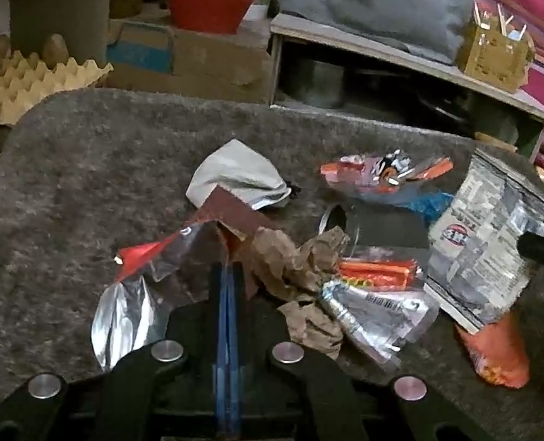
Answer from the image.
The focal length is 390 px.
Input: I'm checking: the surface at (x=527, y=320) further than 20 centimetres from the camera? Return a boolean.
Output: True
Input: What distance separates the surface at (x=461, y=315) from the camera? Answer in centimeters.
Output: 26.2
Input: Which is the closer of the two, the foil wrapper at pixel (x=157, y=277) or the surface at (x=16, y=375)?
Output: foil wrapper at pixel (x=157, y=277)
Input: Determine whether the surface at (x=268, y=195) is positioned farther from the camera than the surface at (x=255, y=50). Return a boolean.
Output: False
Input: Checking: how far is the surface at (x=334, y=386) from my camera right now? Answer in centimeters.
Output: 7.3
Input: What is the depth value of the surface at (x=0, y=2)? Answer in centimeters.
Output: 59.6
